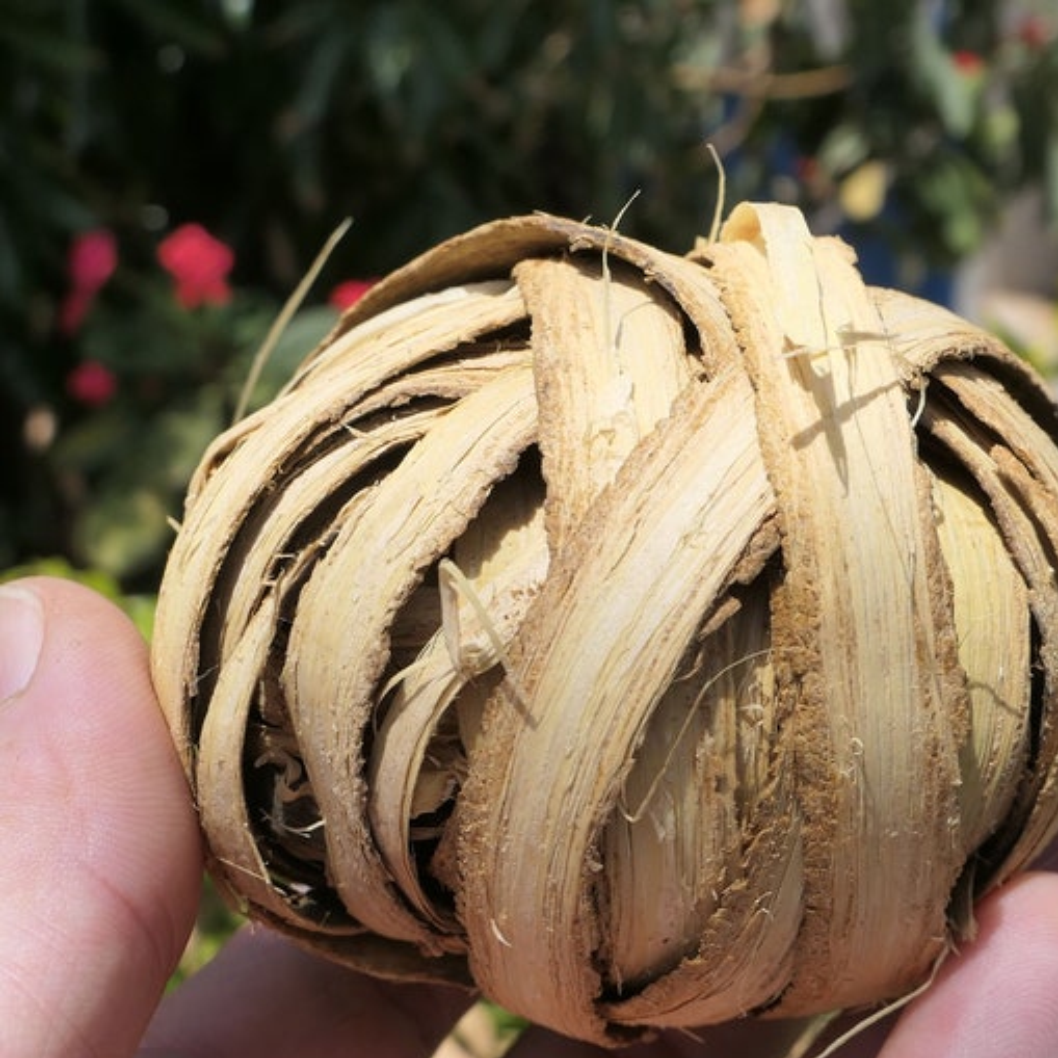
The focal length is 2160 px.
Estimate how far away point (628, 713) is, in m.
0.448
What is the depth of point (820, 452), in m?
0.452
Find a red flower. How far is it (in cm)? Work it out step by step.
Location: (86, 275)
Opposite edges: (67, 331), (102, 229)
Size in pixels = √((102 − 67)² + (331 − 229)²) = 108 px
Real size ≈ 4.0 cm
Depth = focal length × real size ÷ size in pixels = 2160 × 4.0 ÷ 108 = 80.0 cm
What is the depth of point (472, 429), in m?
0.465
